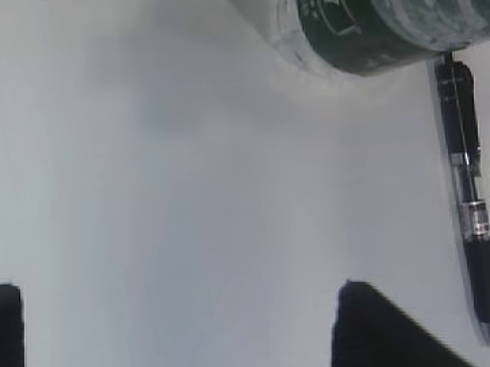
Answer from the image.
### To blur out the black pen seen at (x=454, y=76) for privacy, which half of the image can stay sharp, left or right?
Left

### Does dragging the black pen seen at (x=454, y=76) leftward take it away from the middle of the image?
No

